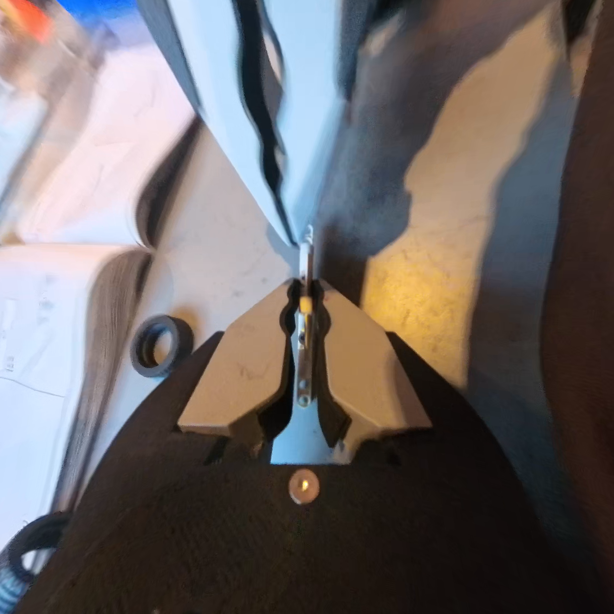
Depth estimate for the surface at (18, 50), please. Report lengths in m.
That's 0.339 metres.

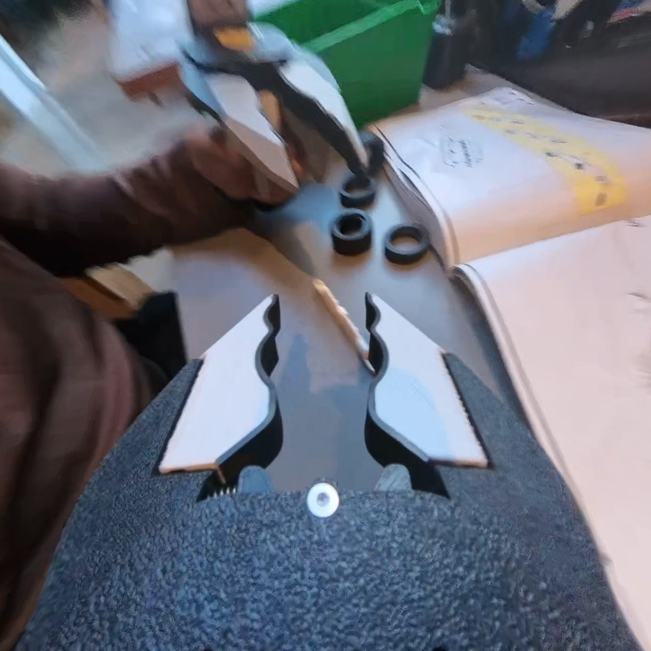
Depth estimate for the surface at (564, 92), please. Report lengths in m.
That's 0.317 metres.

